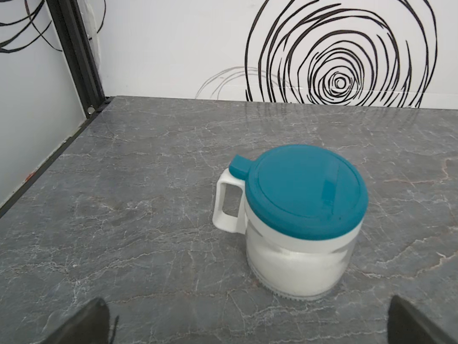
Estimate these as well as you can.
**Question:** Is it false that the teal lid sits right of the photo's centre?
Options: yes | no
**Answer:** no

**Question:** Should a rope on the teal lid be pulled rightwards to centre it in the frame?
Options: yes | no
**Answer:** no

